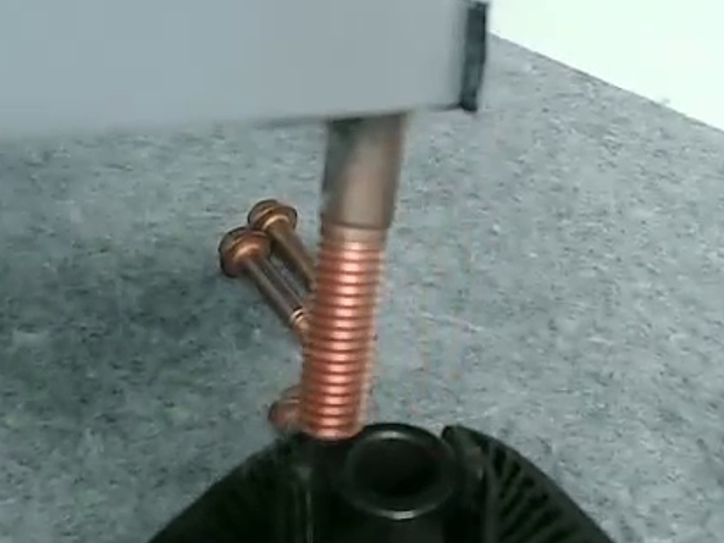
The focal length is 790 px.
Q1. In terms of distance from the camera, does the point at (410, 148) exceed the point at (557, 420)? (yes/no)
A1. yes

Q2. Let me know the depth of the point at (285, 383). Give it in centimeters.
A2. about 26.0 cm

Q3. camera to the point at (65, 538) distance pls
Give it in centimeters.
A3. about 21.4 cm

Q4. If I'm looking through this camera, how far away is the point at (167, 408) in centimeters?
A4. about 24.9 cm

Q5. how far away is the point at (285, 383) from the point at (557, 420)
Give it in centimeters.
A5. about 9.1 cm

